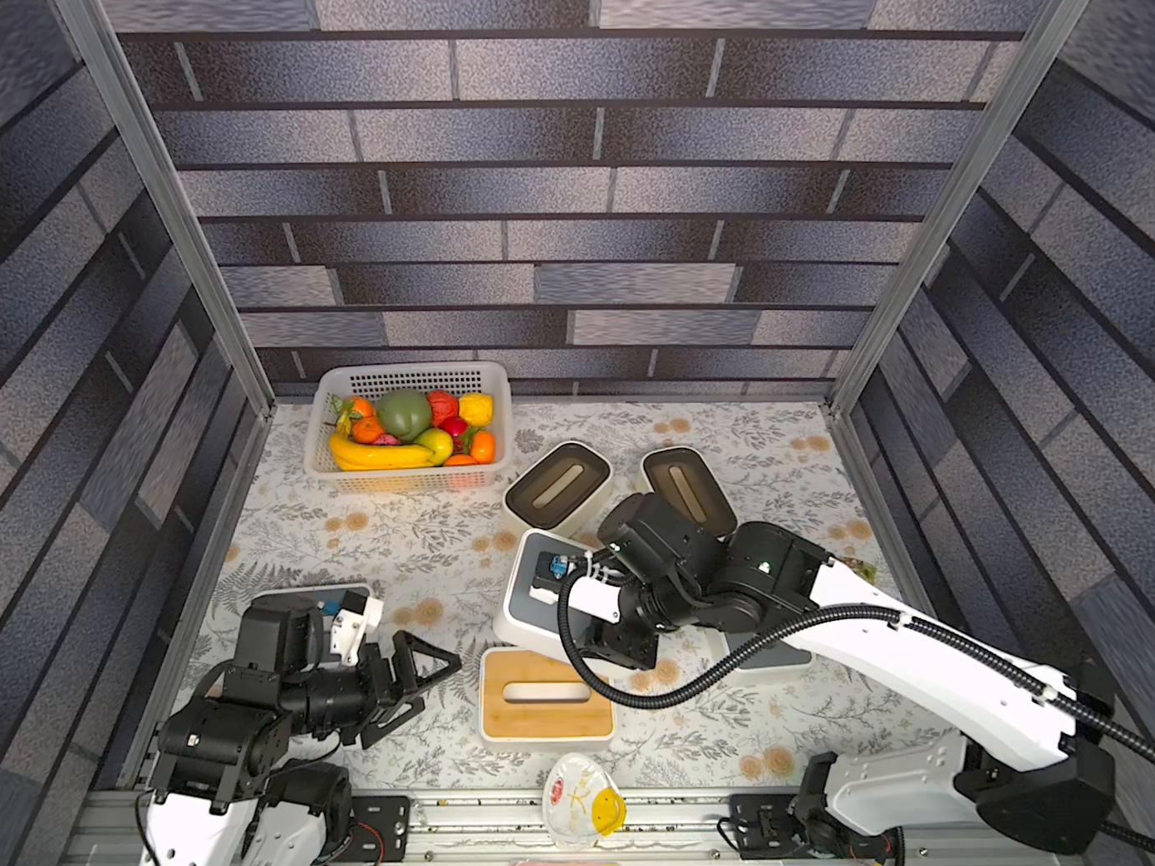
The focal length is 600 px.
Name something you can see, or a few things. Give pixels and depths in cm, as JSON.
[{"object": "yellow-green toy lemon", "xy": [437, 439], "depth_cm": 106.1}, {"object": "yellow toy banana", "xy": [349, 456], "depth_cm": 102.0}, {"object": "instant noodle cup", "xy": [583, 807], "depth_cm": 69.1}, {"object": "aluminium rail", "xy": [661, 816], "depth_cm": 78.1}, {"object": "white plastic fruit basket", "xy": [375, 425], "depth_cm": 110.0}, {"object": "orange toy fruit", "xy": [483, 445], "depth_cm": 108.5}]
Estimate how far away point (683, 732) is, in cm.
83.3
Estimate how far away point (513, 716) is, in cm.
78.8
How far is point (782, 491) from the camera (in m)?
1.10
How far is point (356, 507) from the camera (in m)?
1.07
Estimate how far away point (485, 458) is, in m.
1.08
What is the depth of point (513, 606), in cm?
66.2
